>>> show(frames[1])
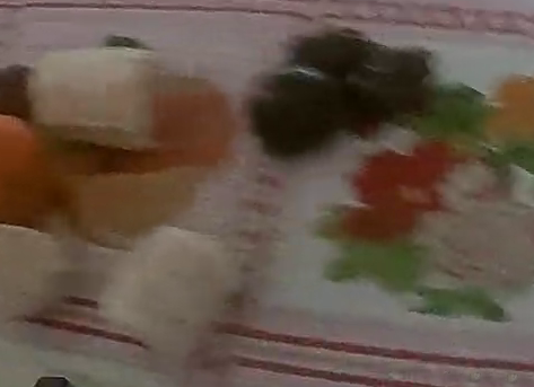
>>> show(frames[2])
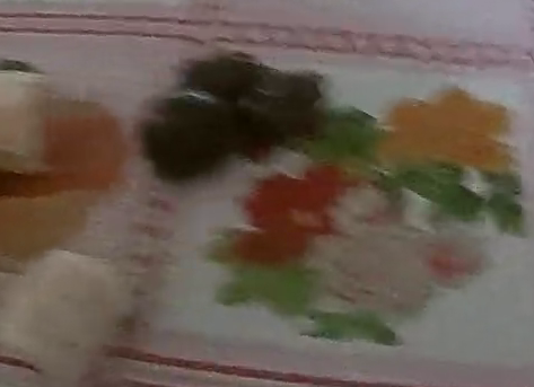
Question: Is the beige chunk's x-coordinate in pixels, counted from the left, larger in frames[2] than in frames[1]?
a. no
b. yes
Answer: a.

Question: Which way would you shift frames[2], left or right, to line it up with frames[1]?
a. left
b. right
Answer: b.

